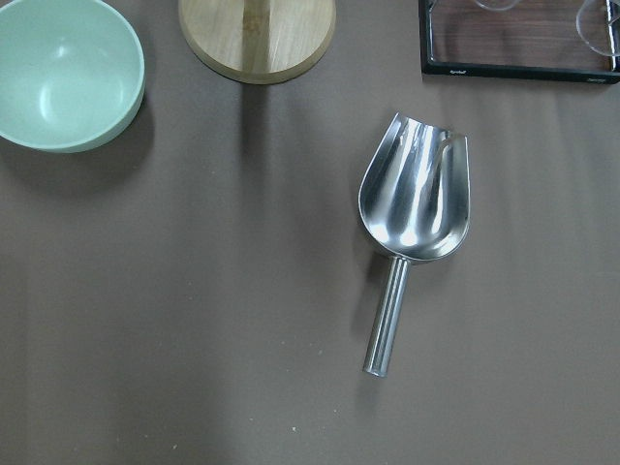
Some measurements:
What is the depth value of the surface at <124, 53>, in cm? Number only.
37.9
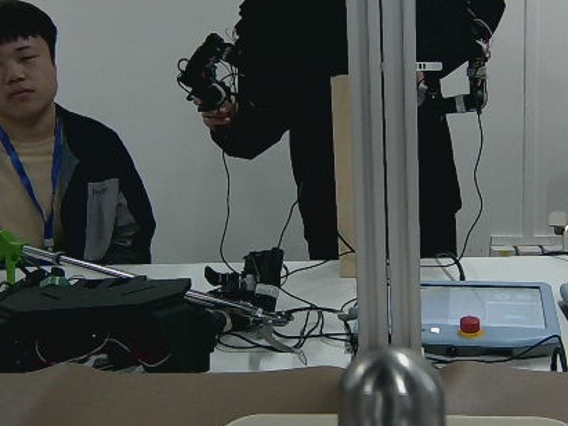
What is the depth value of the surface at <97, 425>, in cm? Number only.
61.9
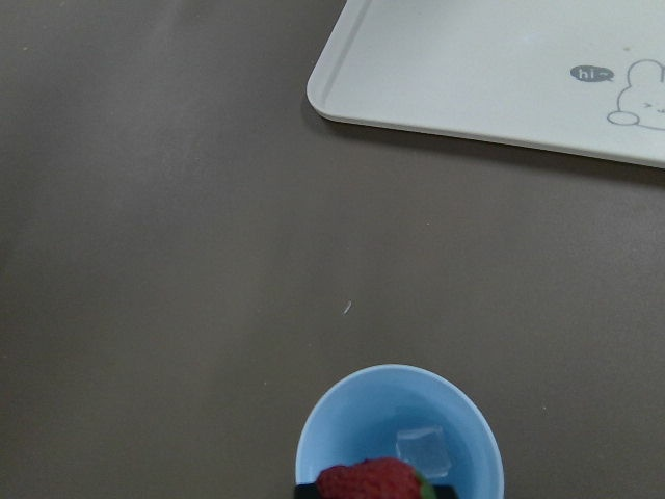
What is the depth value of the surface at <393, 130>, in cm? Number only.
35.8
